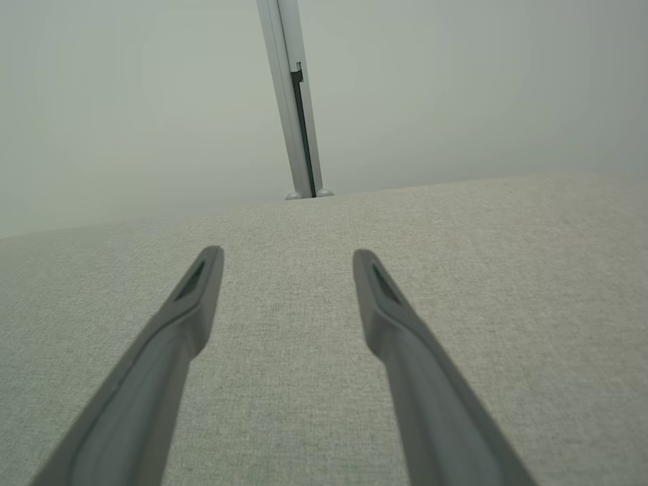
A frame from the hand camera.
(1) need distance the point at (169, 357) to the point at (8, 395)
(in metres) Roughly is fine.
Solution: The distance of the point at (169, 357) from the point at (8, 395) is about 0.26 metres.
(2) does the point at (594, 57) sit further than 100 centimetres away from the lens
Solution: No
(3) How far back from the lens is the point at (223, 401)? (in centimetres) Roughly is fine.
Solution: In camera coordinates, the point at (223, 401) has a depth of 20 centimetres.
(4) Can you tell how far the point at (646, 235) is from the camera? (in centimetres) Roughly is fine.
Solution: Measured from the camera, the point at (646, 235) is 29 centimetres away.
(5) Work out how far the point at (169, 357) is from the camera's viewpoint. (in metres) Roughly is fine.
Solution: Looking through the camera, the point at (169, 357) is about 0.07 metres away.
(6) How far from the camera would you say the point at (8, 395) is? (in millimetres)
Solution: In this image, the depth of the point at (8, 395) is roughly 215 millimetres.
